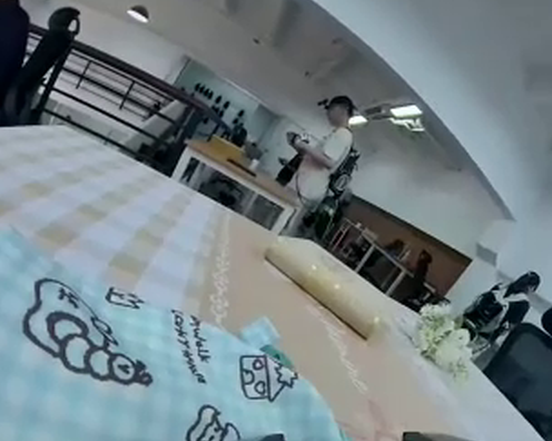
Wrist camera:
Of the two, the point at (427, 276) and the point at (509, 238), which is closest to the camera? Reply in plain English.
I'd say the point at (509, 238).

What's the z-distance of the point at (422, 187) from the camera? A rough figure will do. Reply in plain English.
The point at (422, 187) sits about 17 ft away.

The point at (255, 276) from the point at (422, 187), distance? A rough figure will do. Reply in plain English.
It comes to 18 ft.

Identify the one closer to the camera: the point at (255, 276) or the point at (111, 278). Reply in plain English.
Looks like the point at (111, 278).

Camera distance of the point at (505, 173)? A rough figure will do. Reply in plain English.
Approximately 9 ft.

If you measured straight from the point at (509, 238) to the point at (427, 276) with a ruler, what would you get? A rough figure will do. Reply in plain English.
It's about 5 ft.

